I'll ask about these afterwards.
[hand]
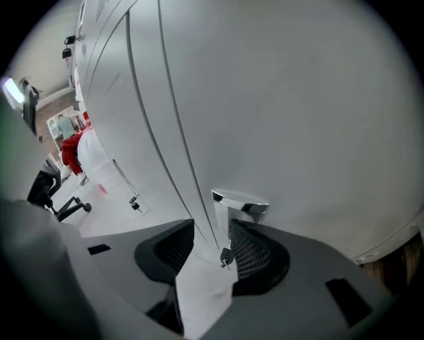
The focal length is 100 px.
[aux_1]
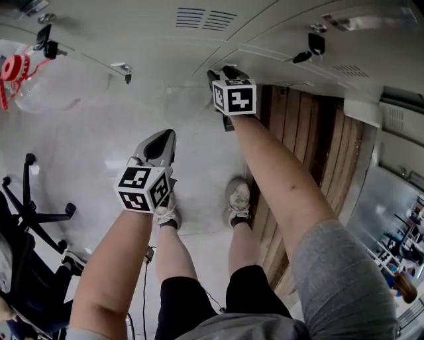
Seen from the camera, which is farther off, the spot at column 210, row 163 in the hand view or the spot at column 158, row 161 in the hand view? The spot at column 158, row 161 in the hand view
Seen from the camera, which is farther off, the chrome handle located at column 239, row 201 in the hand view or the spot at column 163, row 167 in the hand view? The spot at column 163, row 167 in the hand view
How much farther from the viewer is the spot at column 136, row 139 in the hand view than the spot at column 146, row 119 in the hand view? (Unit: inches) 1.5 inches
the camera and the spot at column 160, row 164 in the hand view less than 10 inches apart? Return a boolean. True
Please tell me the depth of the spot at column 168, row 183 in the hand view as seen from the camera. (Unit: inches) 4.7 inches
